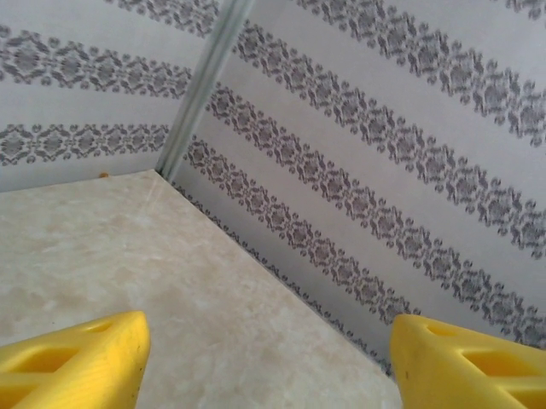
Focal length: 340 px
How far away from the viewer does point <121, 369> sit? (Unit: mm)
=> 79mm
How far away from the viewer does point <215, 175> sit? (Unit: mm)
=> 772mm
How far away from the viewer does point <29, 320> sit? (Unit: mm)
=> 376mm
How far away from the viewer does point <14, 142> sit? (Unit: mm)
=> 489mm
